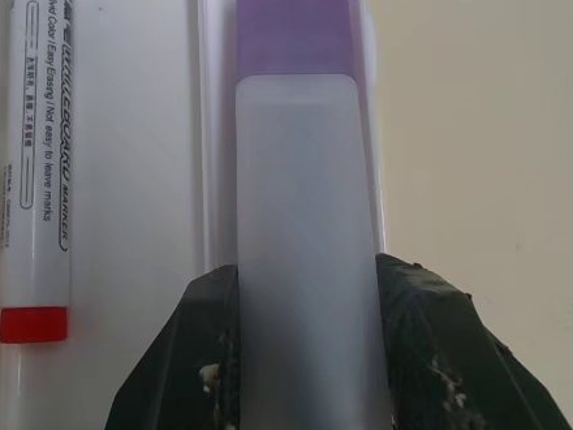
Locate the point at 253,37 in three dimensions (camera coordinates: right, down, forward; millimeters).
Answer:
(-7, -38, 113)

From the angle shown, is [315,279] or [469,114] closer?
[315,279]

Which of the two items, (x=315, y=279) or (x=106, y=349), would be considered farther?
(x=106, y=349)

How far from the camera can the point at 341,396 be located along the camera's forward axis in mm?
79

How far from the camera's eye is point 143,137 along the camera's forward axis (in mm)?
125

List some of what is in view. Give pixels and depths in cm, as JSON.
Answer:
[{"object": "purple-capped marker", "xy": [306, 246], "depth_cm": 8.7}]

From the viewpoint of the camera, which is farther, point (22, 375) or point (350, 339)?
point (22, 375)

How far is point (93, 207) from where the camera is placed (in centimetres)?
12.1

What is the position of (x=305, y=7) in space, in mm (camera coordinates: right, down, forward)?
(4, -45, 115)

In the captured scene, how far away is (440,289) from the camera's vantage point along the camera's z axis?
7.6 centimetres

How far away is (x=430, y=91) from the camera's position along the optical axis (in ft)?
0.448

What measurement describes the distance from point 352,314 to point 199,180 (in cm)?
5.8

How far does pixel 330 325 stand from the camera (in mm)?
82

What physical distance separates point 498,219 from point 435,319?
7.3 centimetres

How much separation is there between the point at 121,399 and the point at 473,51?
4.85 inches

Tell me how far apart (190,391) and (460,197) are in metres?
0.094

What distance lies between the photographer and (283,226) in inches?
3.50

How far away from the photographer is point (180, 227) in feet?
0.403
